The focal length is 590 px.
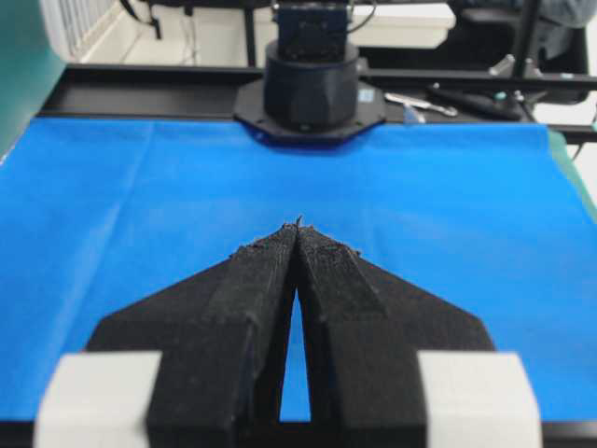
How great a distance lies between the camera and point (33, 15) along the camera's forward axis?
87.1cm

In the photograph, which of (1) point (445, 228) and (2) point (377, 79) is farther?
(2) point (377, 79)

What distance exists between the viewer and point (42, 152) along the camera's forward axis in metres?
0.736

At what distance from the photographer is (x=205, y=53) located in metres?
1.981

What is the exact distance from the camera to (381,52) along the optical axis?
157.1 cm

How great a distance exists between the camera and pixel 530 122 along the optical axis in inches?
32.75

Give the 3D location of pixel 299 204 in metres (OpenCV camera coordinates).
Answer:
(0.013, -0.016, 0.641)

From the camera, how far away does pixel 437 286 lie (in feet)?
0.478

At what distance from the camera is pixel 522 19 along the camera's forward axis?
0.883 m

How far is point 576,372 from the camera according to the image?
3.42 inches

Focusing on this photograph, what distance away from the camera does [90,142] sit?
75.8 cm

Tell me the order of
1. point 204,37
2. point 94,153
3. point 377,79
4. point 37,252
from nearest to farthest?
1. point 37,252
2. point 94,153
3. point 377,79
4. point 204,37

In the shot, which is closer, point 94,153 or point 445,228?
point 445,228

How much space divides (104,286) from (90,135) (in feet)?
2.305

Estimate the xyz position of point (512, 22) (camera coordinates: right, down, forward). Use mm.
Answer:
(594, -522, 1563)

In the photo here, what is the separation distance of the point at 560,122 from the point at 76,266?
0.674 metres

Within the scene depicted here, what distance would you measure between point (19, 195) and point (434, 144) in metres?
0.499

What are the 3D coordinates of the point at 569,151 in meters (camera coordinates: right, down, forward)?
(0.363, -0.088, 0.763)

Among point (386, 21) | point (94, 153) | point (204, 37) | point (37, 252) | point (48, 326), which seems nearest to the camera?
point (48, 326)

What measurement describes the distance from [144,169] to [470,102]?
481 millimetres

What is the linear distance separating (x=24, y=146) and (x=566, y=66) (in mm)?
1437

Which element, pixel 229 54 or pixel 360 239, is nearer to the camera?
pixel 360 239

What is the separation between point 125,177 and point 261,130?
18.2 cm
